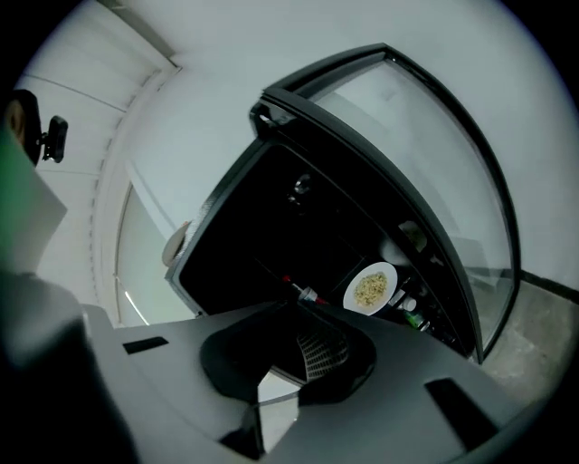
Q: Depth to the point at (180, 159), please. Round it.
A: 59 centimeters.
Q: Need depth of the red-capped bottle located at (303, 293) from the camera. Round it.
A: 46 centimeters.
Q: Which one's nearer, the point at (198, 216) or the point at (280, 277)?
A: The point at (198, 216).
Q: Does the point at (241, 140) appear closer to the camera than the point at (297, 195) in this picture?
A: No.
